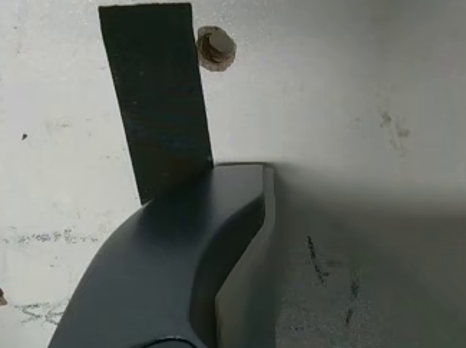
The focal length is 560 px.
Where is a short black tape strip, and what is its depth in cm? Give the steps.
Pixel: (158, 98)
Endpoints: (120, 105), (202, 94)
Apparent size = √((202 − 120)² + (105 − 94)²) = 83 px
Real size ≈ 1.9 cm
Distance from the camera = focal length × real size ÷ apparent size = 560 × 1.9 ÷ 83 = 12.8 cm
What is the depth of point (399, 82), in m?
0.12
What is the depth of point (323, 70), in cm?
11.6
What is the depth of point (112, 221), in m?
0.14
